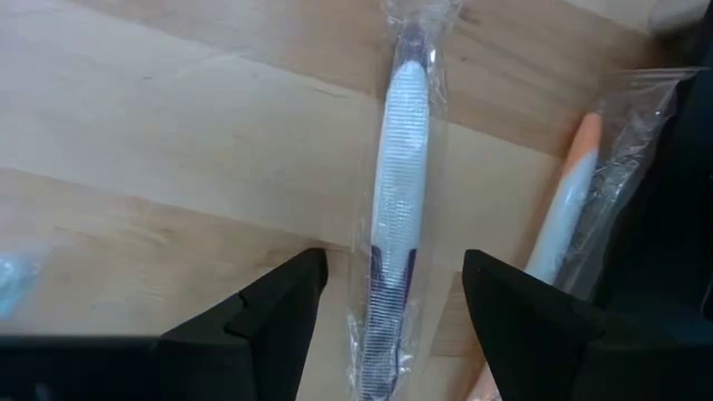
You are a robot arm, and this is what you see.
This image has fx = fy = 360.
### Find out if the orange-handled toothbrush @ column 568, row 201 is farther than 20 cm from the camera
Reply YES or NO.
NO

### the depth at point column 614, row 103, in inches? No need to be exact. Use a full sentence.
In this image, the depth of point column 614, row 103 is roughly 4 in.

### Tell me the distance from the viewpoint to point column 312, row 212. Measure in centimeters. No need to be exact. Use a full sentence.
From where the picture was taken, point column 312, row 212 is about 10 cm away.

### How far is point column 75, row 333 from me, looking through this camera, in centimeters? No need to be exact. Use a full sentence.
Point column 75, row 333 has a depth from the camera of 10 cm.

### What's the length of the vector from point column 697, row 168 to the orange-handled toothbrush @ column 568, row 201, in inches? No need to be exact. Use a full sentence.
As the crow flies, point column 697, row 168 to the orange-handled toothbrush @ column 568, row 201 is 1 in.

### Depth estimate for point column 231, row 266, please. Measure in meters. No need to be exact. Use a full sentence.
Point column 231, row 266 appears at a camera distance of 0.10 m.

